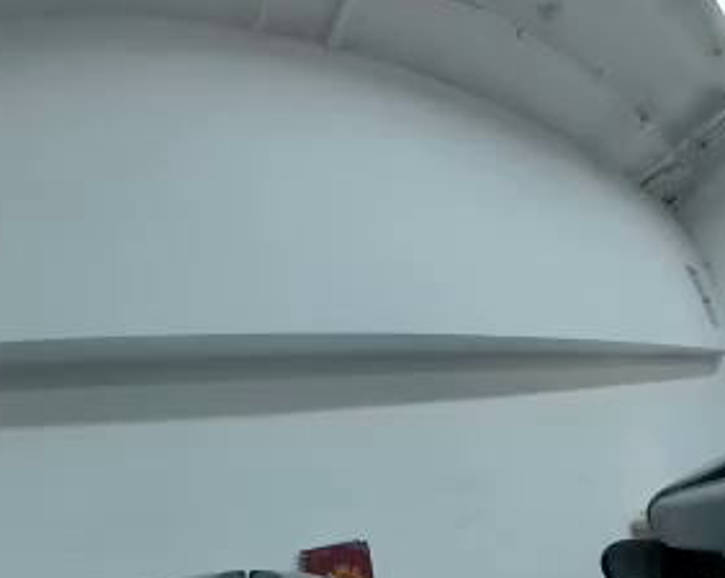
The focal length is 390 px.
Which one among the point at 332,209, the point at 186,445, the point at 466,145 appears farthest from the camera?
the point at 466,145

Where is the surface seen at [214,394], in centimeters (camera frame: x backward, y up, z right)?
(-90.7, -26.2, -36.9)

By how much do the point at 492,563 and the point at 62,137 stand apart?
1851mm

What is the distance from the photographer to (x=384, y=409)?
112.3 centimetres

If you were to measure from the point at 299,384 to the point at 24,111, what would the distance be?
49.12 inches

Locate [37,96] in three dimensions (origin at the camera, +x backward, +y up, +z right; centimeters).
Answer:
(-99.9, 73.0, -101.7)

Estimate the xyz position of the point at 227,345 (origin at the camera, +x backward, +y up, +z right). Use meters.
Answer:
(-0.892, -0.131, -0.322)

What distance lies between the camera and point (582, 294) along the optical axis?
5.700 ft

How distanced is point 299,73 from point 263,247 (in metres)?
1.066

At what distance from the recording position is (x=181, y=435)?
80.9cm

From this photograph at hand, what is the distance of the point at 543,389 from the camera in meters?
1.533

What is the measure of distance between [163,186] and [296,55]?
3.817ft

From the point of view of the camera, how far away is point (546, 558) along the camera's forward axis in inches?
44.69

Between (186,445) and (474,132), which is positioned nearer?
(186,445)

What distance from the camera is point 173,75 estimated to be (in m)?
1.321

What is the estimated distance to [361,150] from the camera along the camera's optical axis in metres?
1.500

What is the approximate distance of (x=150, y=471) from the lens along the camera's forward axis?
727mm

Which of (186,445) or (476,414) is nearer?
(186,445)

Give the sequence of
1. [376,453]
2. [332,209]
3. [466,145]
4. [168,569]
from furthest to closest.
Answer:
[466,145], [332,209], [376,453], [168,569]

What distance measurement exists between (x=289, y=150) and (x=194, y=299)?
27.20 inches

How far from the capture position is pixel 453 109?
2.163m

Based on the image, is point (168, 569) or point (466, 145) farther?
point (466, 145)

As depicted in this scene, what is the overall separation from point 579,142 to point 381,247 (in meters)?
2.720
